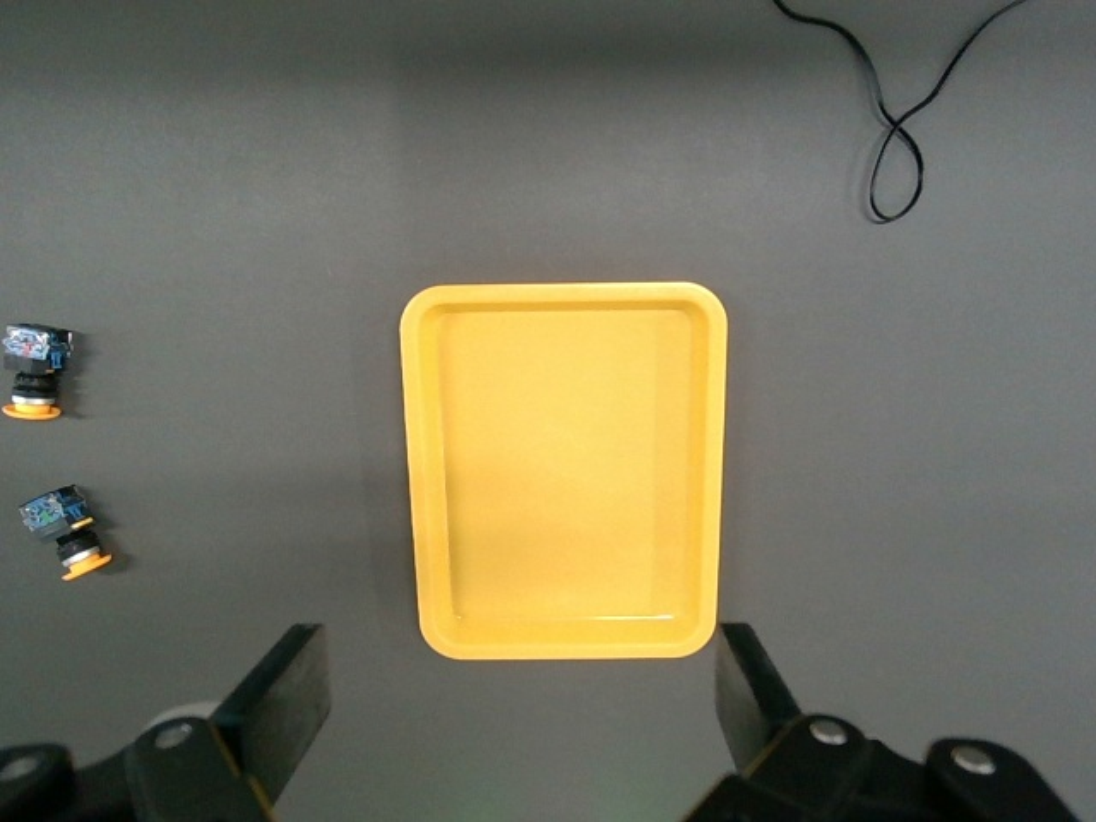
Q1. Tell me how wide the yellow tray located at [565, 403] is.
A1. 263 millimeters

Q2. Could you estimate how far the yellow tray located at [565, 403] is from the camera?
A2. 575 millimeters

